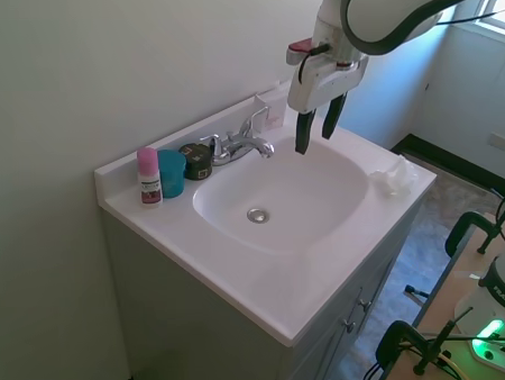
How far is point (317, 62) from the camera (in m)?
0.667
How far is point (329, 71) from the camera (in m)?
0.689
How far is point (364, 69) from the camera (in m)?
0.791
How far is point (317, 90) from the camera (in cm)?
68.7
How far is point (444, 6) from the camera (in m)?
0.504
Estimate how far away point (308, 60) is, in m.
0.651
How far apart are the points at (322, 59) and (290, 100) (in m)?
0.080
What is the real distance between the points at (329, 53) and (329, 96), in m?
0.075
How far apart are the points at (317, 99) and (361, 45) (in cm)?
14.5
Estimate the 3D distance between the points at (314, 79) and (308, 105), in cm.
4.1
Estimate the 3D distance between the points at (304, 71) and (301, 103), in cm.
4.9
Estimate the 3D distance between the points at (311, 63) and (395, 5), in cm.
16.7
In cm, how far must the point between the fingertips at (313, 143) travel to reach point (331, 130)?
4.5
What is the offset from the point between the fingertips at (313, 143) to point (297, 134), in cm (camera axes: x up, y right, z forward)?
0.7, -3.2, -5.3
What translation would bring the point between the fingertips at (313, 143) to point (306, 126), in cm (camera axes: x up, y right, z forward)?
1.5, -1.8, -7.8
